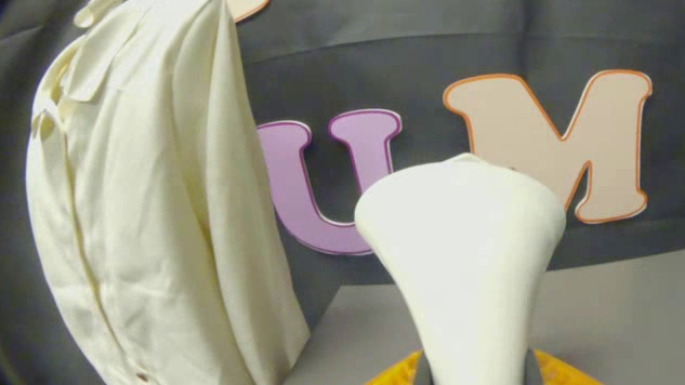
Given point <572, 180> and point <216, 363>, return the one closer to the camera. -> Point <216, 363>
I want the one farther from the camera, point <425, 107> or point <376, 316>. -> Point <425, 107>
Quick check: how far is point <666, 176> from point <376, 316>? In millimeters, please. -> About 539 mm
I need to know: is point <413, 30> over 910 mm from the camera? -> No
